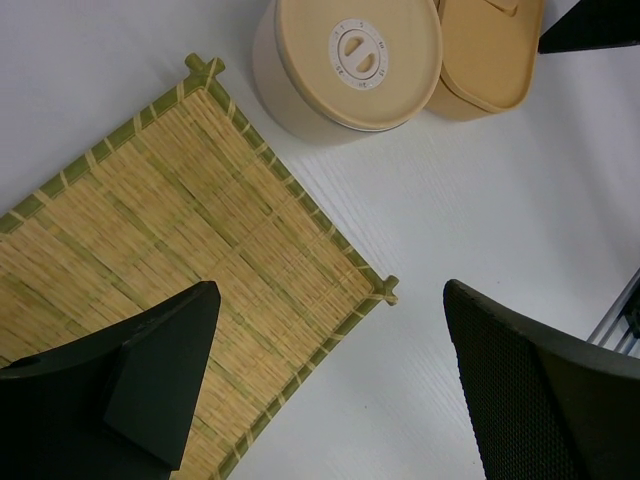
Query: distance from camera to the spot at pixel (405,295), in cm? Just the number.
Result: 34.3
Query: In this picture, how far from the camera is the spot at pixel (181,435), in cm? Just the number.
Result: 11.6
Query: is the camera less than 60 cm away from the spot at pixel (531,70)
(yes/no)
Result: yes
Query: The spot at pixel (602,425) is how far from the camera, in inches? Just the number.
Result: 2.4
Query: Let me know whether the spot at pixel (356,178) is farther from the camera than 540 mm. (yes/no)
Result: no
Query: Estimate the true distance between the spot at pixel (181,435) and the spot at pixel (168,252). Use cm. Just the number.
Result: 15.8
